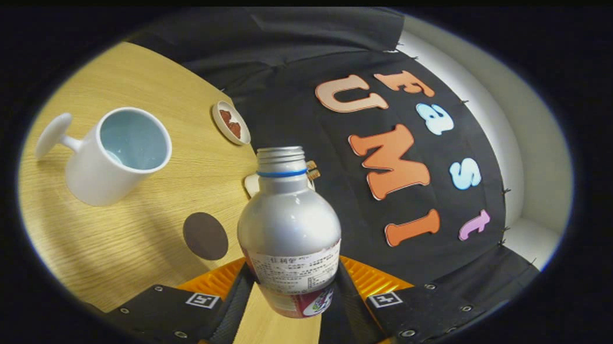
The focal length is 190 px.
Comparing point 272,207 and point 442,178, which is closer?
point 272,207

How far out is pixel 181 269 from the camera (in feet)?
0.515

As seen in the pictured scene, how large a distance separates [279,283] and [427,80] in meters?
1.252

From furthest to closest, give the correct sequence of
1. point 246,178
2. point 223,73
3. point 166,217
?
point 223,73, point 246,178, point 166,217

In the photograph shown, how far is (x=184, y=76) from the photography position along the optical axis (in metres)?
0.351

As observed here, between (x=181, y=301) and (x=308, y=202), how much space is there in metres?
0.091

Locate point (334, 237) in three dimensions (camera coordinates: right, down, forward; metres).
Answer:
(0.017, 0.043, 0.104)

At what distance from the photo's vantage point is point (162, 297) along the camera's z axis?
5.1 cm

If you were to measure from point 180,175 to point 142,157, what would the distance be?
108 mm

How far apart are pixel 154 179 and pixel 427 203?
969mm

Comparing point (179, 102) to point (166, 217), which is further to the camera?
point (179, 102)

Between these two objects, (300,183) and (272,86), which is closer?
(300,183)

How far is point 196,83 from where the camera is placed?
0.410m

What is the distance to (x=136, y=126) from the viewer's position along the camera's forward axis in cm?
12.2

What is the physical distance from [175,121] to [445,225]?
3.664ft

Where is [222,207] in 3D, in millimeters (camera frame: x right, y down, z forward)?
(-154, 72, 323)

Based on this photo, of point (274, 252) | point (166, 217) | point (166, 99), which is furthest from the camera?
point (166, 99)

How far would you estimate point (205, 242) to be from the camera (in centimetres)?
22.8

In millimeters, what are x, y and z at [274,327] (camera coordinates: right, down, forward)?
(-54, 343, 244)

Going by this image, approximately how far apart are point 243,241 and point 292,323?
1.363 ft

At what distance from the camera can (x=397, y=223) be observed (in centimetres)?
77.5

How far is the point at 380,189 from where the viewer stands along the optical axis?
797mm

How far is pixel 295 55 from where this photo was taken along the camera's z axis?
787 millimetres
